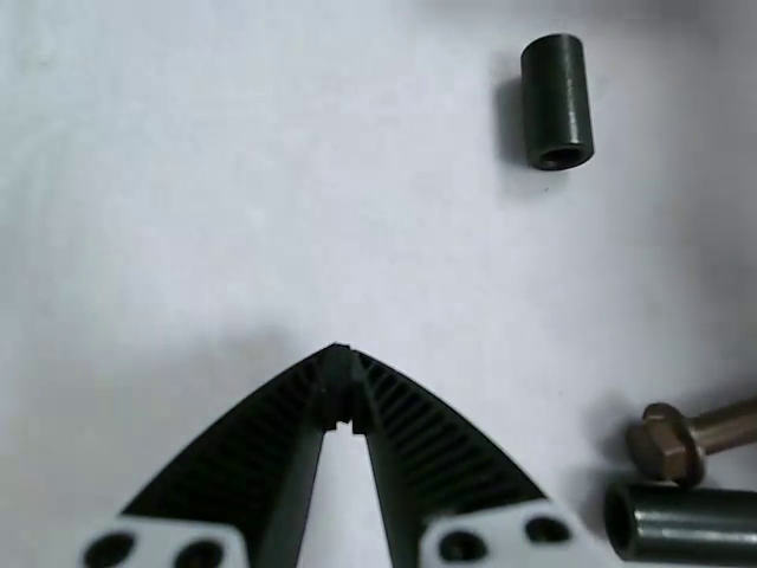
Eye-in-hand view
Prompt: How far does the loose black sleeve lie from the point of view of this shot? Use a full sentence.
Response: The range from the camera to the loose black sleeve is 0.153 m.

Prompt: length the loose black sleeve please
Use a full sentence.
Response: Measured end to end, the loose black sleeve is approximately 0.039 m.

